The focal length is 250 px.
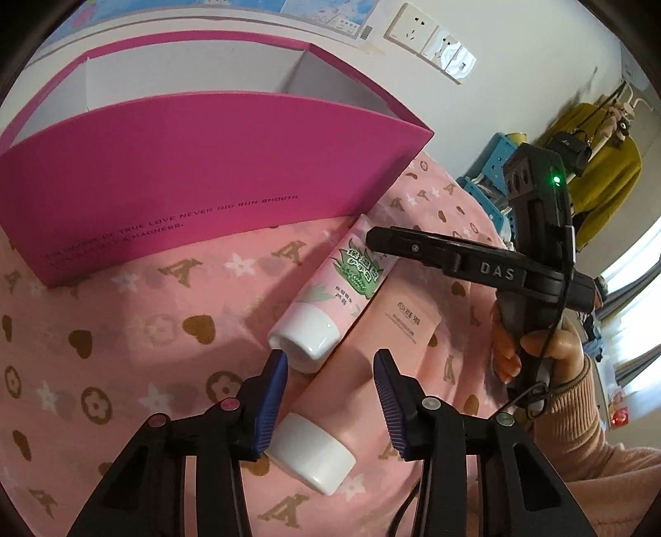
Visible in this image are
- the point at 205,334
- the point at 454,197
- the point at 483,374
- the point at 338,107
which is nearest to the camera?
the point at 338,107

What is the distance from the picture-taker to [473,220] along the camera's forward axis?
0.35m

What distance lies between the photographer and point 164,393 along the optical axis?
0.338 feet

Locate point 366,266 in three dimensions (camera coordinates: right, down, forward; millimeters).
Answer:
(23, -16, 168)

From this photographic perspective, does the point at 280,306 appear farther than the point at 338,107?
Yes

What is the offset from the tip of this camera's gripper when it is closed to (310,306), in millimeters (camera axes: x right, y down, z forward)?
(-11, -27, 1)

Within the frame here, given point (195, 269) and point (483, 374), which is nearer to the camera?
point (195, 269)

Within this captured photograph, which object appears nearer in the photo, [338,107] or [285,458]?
[285,458]

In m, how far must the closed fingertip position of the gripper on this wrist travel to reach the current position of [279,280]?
0.06

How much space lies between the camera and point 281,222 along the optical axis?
0.19 metres

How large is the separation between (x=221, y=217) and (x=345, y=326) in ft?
0.33

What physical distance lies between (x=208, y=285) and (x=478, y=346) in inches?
8.81

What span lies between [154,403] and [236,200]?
4.88 inches

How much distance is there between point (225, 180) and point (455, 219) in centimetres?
31.1

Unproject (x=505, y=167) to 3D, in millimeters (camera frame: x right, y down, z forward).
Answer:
(152, -108, 165)

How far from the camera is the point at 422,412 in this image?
2.85 inches

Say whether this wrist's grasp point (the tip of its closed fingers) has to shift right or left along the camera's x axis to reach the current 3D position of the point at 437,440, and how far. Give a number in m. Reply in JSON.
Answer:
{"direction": "right", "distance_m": 0.030}

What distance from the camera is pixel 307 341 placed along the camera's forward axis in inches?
4.77

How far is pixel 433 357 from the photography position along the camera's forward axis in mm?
182

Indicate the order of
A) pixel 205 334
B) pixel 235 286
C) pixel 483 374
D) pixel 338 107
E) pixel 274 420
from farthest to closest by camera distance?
pixel 483 374 > pixel 235 286 > pixel 205 334 > pixel 338 107 > pixel 274 420

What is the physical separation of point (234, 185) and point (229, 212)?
0.075ft

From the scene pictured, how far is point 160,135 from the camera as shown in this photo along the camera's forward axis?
73 millimetres

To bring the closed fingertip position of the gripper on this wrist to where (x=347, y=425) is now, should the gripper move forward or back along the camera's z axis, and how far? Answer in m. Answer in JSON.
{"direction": "back", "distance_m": 0.023}

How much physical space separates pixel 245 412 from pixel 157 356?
2.90 inches

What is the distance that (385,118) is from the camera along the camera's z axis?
0.13 m

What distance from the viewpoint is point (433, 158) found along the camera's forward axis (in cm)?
60.3

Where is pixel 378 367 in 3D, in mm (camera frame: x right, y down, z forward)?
(21, 35, 111)
